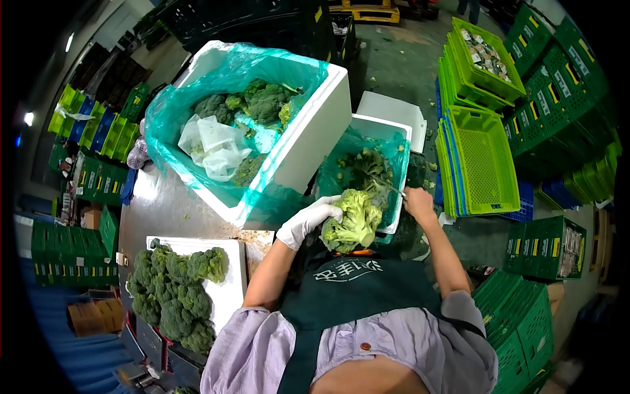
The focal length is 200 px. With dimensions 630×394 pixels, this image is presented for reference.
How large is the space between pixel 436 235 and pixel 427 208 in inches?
3.07

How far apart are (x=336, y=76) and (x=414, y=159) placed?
3.577 ft

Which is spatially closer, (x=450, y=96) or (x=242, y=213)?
(x=242, y=213)

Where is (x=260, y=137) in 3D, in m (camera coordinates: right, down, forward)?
(-0.193, -0.203, 0.593)

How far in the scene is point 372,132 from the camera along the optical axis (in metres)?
1.07

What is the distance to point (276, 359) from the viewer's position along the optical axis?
18.0cm

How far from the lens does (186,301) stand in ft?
1.58

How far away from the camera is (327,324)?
228 mm

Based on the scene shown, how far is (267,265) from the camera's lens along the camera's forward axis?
0.37 metres

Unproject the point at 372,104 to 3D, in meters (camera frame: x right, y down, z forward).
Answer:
(0.368, -0.713, 1.332)

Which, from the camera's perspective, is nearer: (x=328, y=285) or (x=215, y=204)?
(x=328, y=285)

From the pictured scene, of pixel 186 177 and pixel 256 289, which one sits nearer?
pixel 256 289

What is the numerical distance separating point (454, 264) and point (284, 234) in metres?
0.36

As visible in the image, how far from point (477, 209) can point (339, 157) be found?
77.2cm

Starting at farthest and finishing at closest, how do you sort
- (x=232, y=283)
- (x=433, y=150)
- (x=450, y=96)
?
(x=433, y=150)
(x=450, y=96)
(x=232, y=283)

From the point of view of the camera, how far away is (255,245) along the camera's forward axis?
1.916 ft

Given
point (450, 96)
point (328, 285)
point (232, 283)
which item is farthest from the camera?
point (450, 96)

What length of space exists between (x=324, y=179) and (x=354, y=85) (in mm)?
993

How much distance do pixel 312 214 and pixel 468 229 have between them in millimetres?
1279

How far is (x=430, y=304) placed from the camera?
0.26 meters

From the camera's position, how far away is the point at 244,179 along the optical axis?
0.46m

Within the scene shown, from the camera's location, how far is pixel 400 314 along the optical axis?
0.23 m

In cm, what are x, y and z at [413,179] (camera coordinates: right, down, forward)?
(63.6, -15.5, 130.0)
